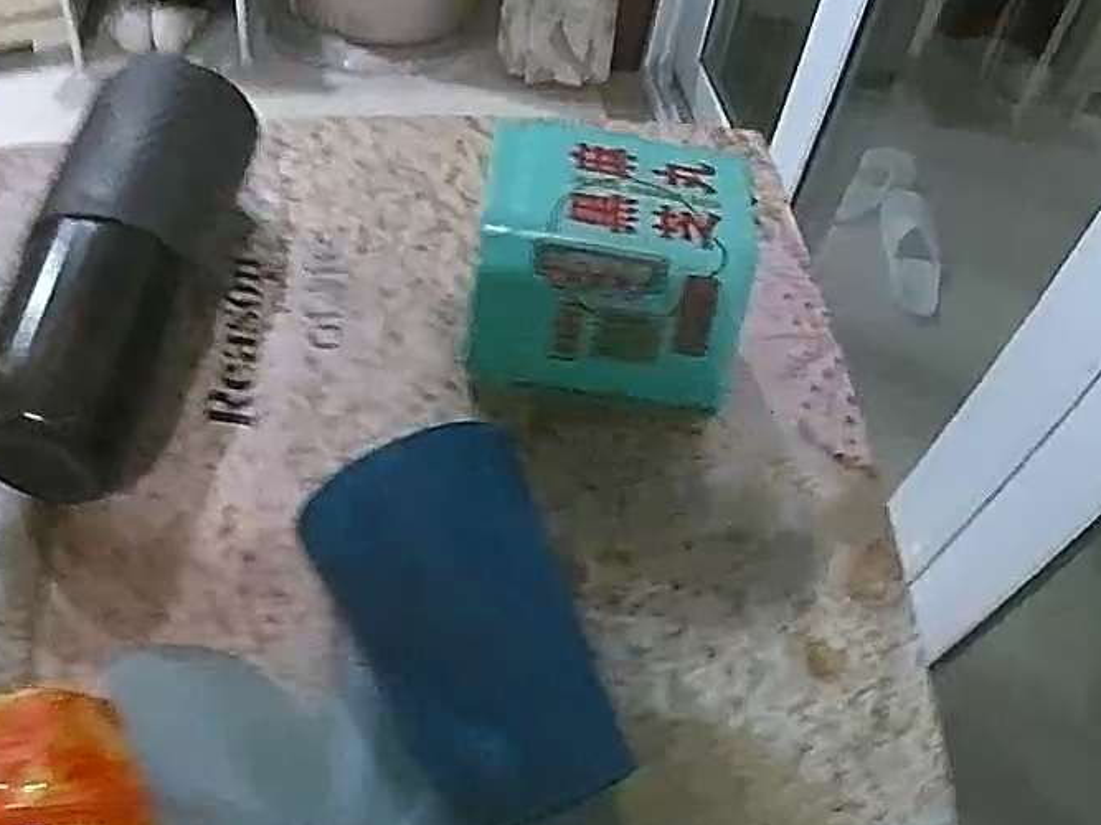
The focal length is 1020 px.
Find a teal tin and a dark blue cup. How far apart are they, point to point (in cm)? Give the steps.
Teal tin: pixel (616, 261), depth ≈ 31.1 cm
Dark blue cup: pixel (433, 558), depth ≈ 29.4 cm
Difference in the image plane ≈ 11.3 cm
Depth difference = 31.1 - 29.4 = 1.7 cm
Total distance = sqrt(difference in the image plane^2 + depth difference^2) = sqrt(11.3^2 + 1.7^2) = 11.4 cm
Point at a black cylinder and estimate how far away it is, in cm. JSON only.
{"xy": [103, 312], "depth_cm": 33.3}
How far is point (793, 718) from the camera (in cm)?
34.1
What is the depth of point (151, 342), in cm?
34.7
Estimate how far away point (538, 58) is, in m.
1.54
